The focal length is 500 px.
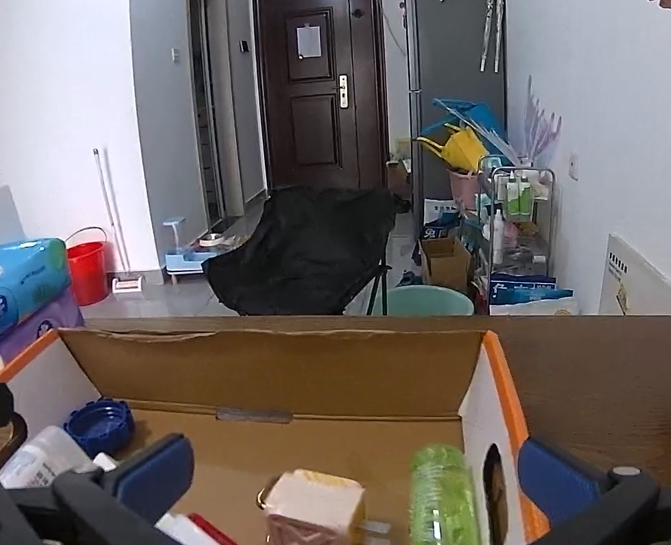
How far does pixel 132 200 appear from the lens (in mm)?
2646

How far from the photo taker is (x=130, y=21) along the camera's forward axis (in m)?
2.310

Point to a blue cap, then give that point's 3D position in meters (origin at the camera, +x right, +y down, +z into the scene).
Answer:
(100, 426), at (-0.168, 0.105, 0.314)

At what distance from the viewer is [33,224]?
2.761m

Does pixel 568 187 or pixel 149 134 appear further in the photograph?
pixel 149 134

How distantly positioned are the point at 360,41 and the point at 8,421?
4589 mm

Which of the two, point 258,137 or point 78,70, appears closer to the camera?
point 78,70

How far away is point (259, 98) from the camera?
4.496 m

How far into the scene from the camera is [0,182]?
269.7 cm

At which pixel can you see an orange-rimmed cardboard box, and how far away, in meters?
[289, 367], 0.332 meters

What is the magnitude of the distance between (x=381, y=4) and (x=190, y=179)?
7.808ft

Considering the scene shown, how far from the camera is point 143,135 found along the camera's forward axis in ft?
8.455

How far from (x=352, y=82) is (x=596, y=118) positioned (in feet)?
10.883

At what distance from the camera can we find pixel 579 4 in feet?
4.383

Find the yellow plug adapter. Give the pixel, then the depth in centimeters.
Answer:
(320, 521), 20.4 centimeters

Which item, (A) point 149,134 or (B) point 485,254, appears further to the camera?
(A) point 149,134

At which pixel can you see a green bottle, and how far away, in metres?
[442,508], 0.220 metres

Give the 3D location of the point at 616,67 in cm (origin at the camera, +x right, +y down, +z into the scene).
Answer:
(76.7, -59.3, 114.8)

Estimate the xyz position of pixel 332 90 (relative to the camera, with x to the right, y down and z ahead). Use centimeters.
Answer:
(-3.6, -168.4, 439.6)

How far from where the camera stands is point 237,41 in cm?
392.5

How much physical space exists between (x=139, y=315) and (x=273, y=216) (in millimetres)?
1154
